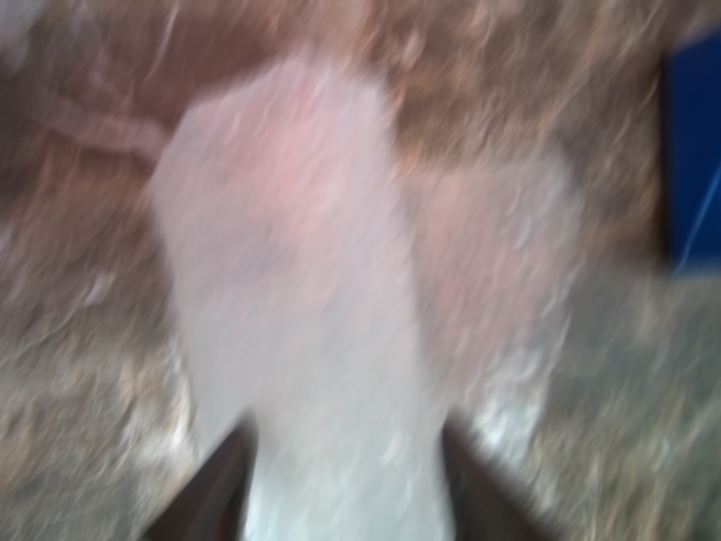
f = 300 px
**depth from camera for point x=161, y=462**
~5.8 inches

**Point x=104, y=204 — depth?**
~5.4 inches

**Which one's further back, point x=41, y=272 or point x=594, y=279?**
point x=594, y=279

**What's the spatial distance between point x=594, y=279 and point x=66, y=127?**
~12.7 inches

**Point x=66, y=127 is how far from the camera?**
~5.2 inches

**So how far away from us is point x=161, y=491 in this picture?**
~5.8 inches

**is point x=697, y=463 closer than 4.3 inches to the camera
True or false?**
false

